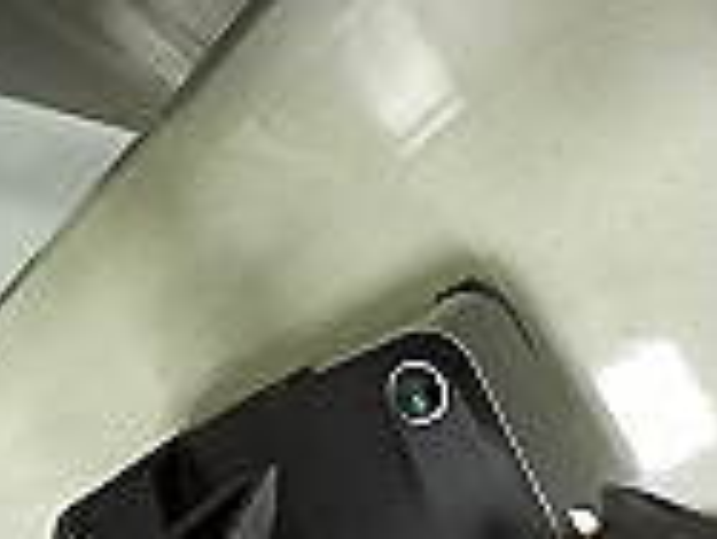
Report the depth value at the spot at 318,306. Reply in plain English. The spot at 318,306 lies at roughly 32.2 inches from the camera.
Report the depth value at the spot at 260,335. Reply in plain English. The spot at 260,335 lies at roughly 34.2 inches from the camera.
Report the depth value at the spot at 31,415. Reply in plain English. The spot at 31,415 lies at roughly 46.2 inches from the camera.
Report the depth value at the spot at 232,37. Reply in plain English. The spot at 232,37 lies at roughly 35.3 inches from the camera.
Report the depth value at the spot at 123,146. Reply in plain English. The spot at 123,146 lies at roughly 36.1 inches from the camera.
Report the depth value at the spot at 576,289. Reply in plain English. The spot at 576,289 lies at roughly 25.8 inches from the camera.
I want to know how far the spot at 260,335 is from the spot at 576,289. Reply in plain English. The 3D distance between the spot at 260,335 and the spot at 576,289 comes to 19.5 inches.
